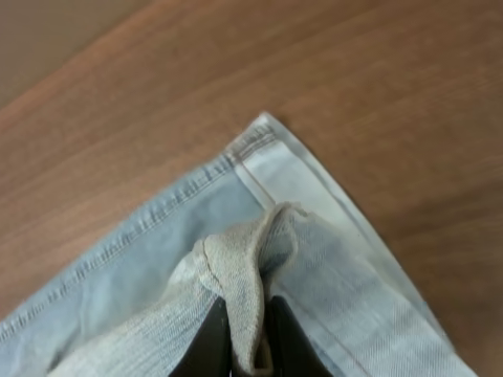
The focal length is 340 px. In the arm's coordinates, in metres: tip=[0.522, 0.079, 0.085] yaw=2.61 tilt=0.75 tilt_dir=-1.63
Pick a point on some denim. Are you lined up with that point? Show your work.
Denim: pixel (81, 326)
Going straight down, the gripper lands at: (318, 291)
Error right in the picture: about -0.175 m
Error up in the picture: about -0.031 m
Picture right, in the arm's axes = (cos(yaw), sin(yaw)) = (cos(2.61), sin(2.61)) = (-0.862, 0.507)
Picture up, in the arm's axes = (-sin(yaw), cos(yaw)) = (-0.507, -0.862)
Move = error right * picture right + error up * picture up = -0.175 * (-0.862, 0.507) + (-0.031) * (-0.507, -0.862) = (0.167, -0.062) m
Target = tip + move = (0.522, 0.079) + (0.167, -0.062) = (0.689, 0.017) m
Length of the move = sqrt(0.167^2 + (-0.062)^2) = 0.178 m
Lined up (within 0.02 m)? 0.178 >= 0.02, so no
